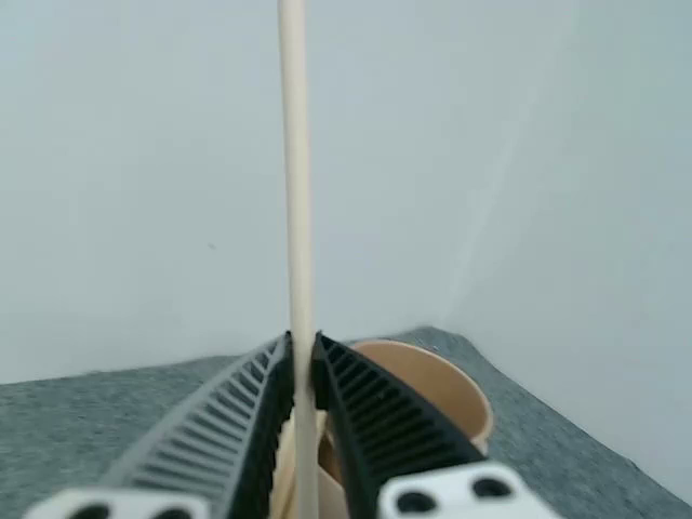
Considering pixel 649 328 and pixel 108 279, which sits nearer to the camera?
pixel 108 279

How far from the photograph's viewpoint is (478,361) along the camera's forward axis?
0.679m

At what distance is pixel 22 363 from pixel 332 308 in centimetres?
30.1

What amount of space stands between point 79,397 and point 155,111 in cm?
24.4

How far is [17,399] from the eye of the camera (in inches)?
15.38

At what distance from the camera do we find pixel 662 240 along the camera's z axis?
545mm

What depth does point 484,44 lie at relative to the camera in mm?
544

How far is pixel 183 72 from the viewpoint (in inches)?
14.54

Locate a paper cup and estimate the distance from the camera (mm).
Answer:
(437,377), 271 mm

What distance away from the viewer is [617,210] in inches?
22.67

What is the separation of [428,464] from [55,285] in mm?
378

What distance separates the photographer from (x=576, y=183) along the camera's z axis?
0.606 metres

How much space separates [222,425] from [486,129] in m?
0.582

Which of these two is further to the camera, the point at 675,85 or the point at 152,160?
the point at 675,85

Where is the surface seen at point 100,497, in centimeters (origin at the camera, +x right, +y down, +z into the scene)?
(-3.5, 3.4, 7.1)

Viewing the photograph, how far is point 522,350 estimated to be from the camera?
0.670 meters

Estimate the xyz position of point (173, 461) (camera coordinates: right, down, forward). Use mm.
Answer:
(-29, 34, 83)
